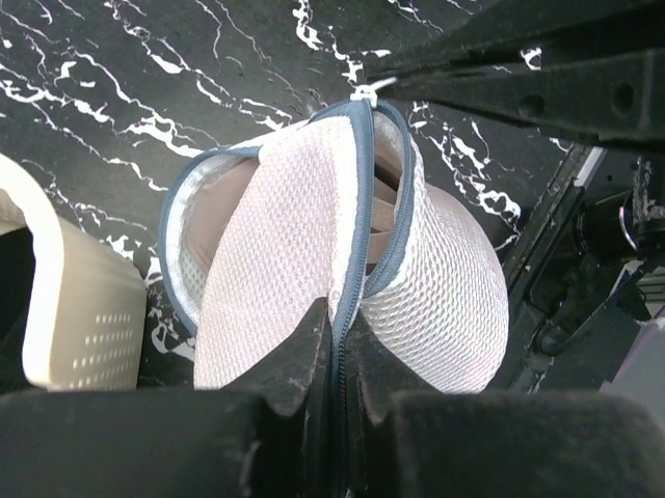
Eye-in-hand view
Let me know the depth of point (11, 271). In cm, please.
25.9 centimetres

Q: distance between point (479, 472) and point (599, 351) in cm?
44.7 centimetres

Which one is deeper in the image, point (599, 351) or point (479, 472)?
point (599, 351)

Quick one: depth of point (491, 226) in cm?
40.5 centimetres

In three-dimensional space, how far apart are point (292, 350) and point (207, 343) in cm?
7.9 centimetres

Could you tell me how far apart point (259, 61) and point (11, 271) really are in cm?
25.1 centimetres

